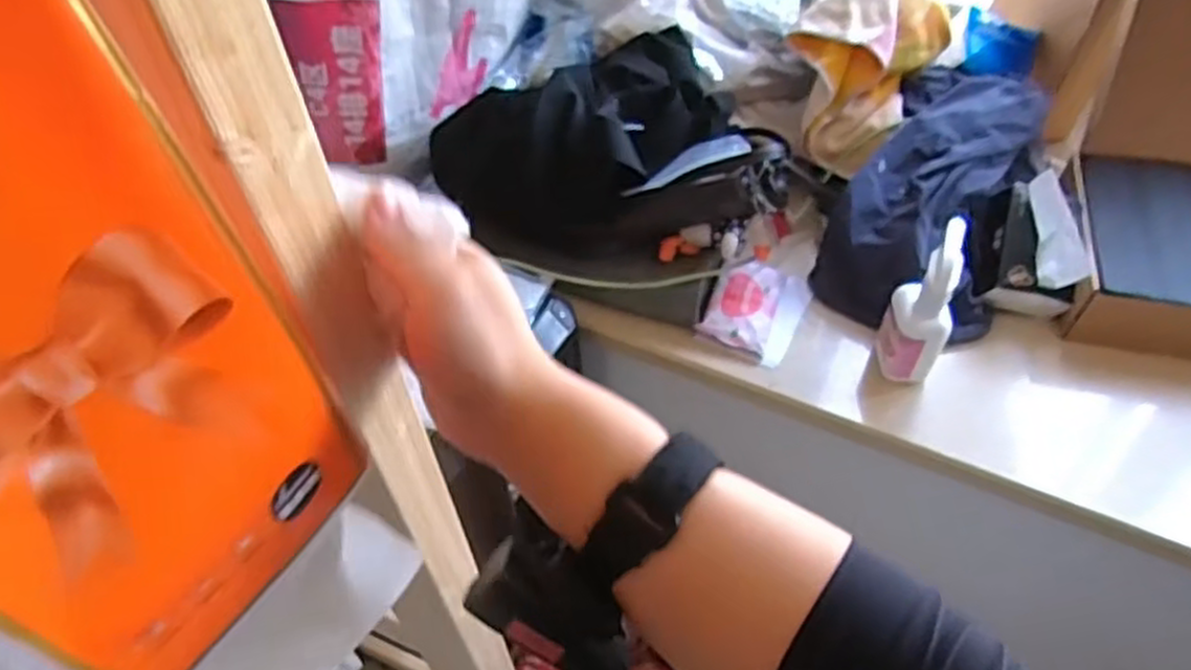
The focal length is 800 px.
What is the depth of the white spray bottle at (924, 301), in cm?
84.6
